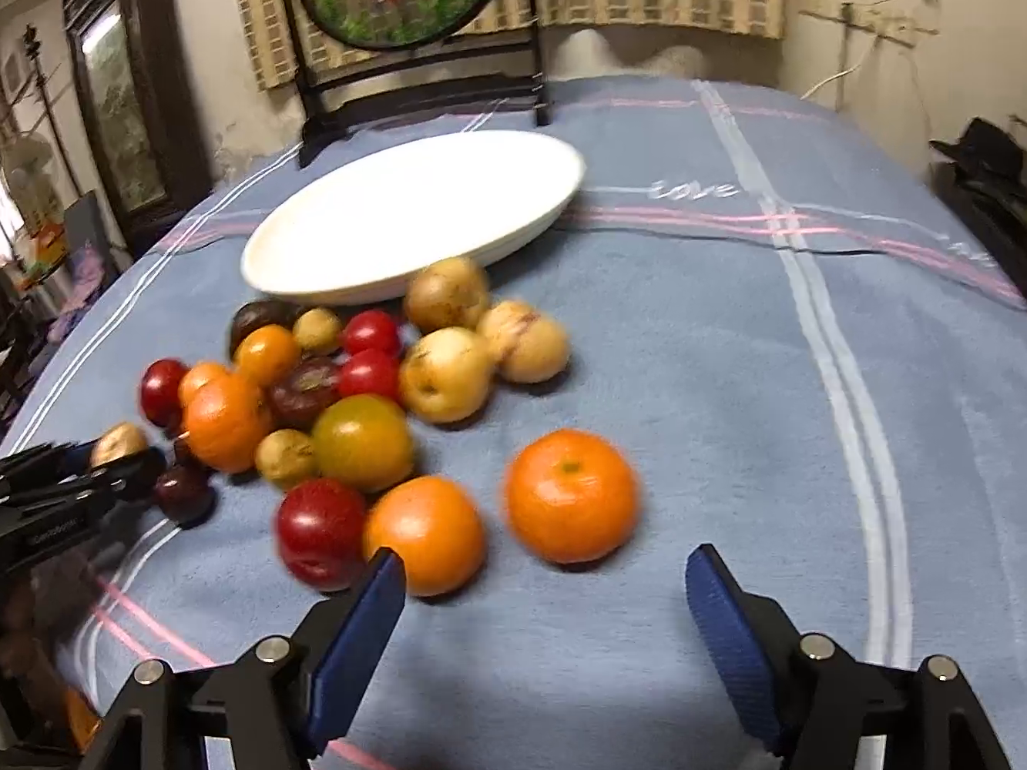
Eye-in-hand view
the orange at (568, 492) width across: 4.2 cm
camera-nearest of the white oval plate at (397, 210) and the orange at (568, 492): The orange
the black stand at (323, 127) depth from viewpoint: 54.4 cm
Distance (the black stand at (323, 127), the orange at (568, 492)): 70.7 cm
